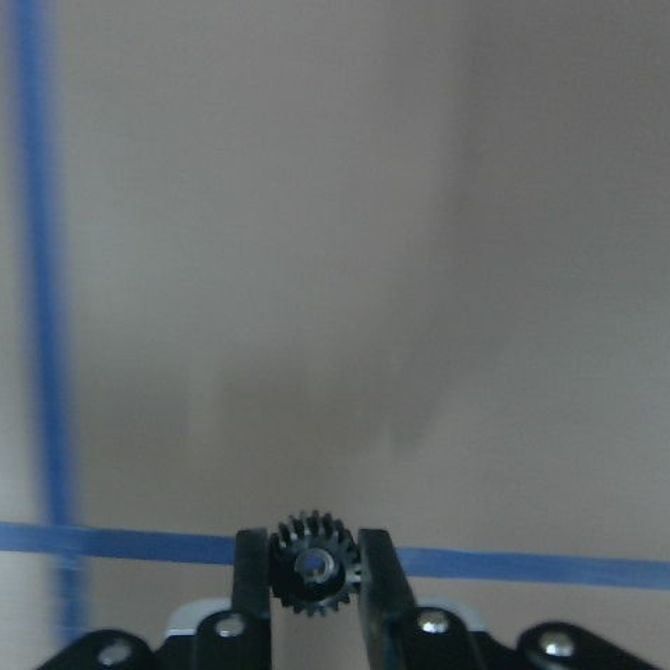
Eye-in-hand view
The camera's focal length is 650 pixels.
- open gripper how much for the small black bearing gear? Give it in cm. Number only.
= 1.9
